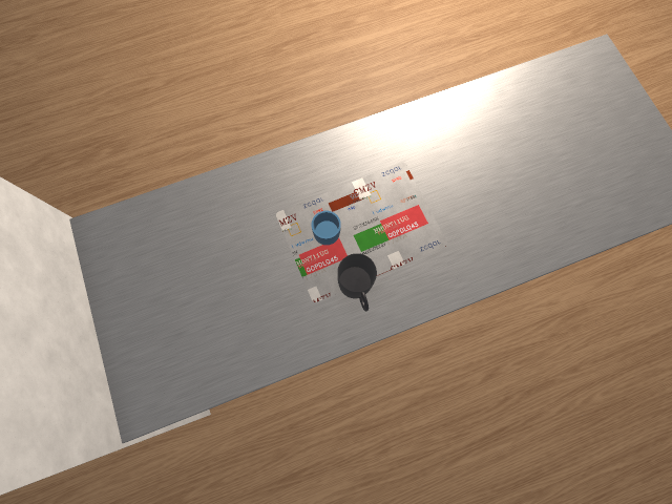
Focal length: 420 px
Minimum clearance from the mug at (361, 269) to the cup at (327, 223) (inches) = 2.9
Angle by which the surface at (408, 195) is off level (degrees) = 0
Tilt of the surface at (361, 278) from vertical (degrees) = 89
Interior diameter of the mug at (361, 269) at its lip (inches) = 3.5
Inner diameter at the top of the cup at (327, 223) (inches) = 2.6
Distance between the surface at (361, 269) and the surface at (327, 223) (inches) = 6.2
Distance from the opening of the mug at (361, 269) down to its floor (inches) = 4.7
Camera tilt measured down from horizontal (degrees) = 75
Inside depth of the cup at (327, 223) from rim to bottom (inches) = 2.4
